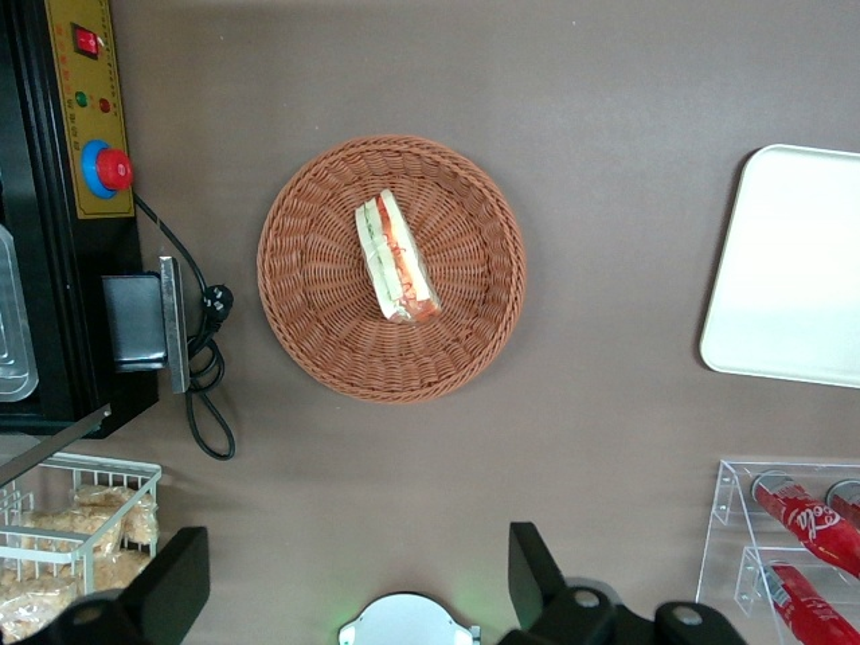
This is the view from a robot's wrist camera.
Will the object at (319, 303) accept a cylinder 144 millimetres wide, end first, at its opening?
Yes.
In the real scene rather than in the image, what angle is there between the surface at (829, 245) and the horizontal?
1 degree.
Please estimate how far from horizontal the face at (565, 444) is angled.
0 degrees.
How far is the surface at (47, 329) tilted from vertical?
82 degrees.
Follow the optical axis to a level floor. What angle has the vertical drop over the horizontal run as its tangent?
78 degrees.
